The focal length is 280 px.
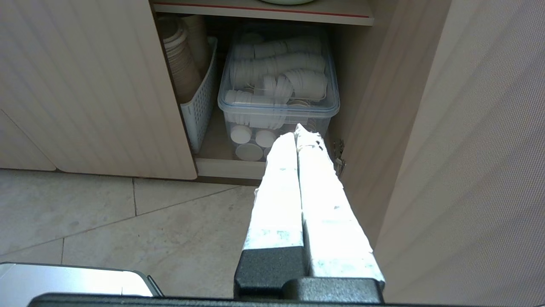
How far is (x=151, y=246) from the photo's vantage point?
0.747 meters

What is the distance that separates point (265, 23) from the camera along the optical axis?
0.924m

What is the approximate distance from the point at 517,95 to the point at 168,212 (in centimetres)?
81.2

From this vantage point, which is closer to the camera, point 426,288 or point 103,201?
point 426,288

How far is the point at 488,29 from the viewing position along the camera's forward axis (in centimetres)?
27.0

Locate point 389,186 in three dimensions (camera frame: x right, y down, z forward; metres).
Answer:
(0.200, 0.054, 0.475)

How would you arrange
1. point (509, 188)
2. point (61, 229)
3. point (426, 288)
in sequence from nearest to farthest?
point (509, 188) < point (426, 288) < point (61, 229)

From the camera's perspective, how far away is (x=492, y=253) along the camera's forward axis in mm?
268

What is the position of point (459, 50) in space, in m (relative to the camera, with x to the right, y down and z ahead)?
(0.211, -0.119, 0.308)

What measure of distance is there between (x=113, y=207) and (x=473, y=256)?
873 millimetres

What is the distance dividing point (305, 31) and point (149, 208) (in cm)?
76.2

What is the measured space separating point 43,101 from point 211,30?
0.529 metres

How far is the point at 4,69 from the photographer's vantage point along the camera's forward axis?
0.546 m

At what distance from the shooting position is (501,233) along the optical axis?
10.15 inches

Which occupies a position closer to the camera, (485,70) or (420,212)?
(485,70)

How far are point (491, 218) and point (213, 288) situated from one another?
24.38 inches

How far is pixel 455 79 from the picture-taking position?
1.033 feet

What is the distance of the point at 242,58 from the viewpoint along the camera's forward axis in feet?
2.677

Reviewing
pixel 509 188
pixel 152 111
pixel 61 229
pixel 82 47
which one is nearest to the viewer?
pixel 509 188

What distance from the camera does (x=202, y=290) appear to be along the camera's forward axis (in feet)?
2.236

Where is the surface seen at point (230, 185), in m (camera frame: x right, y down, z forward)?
(-0.142, 0.098, 0.881)

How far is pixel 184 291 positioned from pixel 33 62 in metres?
0.597
